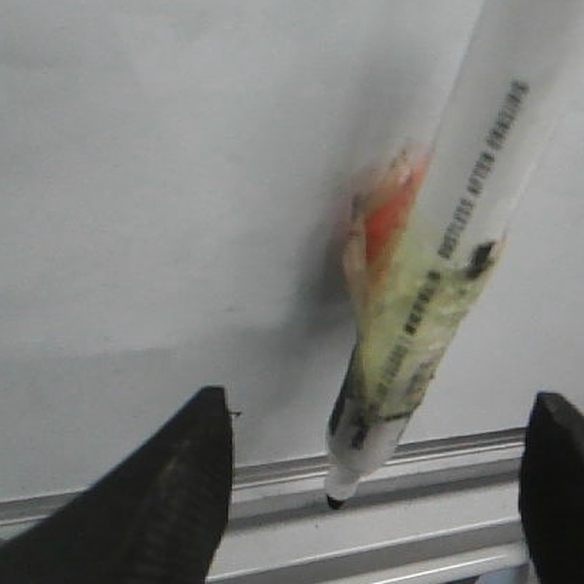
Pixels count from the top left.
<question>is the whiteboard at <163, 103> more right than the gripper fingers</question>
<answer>No</answer>
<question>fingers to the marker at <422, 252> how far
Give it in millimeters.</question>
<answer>Roughly 33 millimeters</answer>
